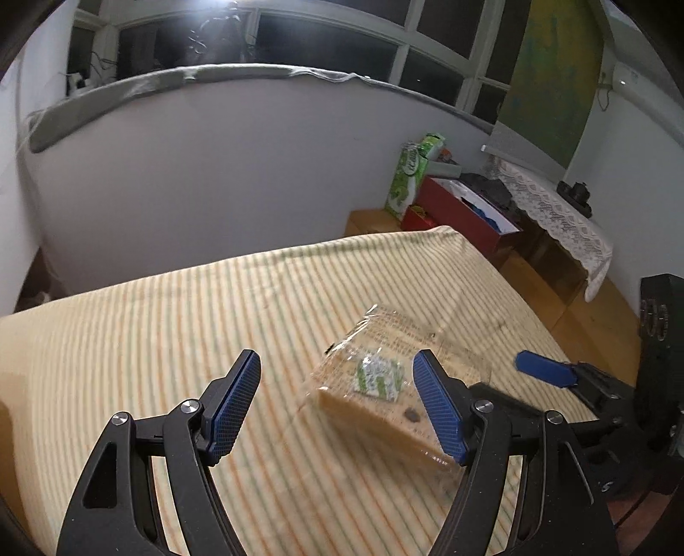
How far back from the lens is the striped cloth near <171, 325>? It's 176 millimetres away.
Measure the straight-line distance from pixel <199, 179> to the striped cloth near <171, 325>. It comes to 486 millimetres.
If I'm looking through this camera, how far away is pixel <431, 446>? I'd say 123 millimetres.
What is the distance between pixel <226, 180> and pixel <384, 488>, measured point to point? Estimated: 649 millimetres.
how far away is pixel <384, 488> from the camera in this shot The camera is 127 millimetres from pixel <384, 488>.
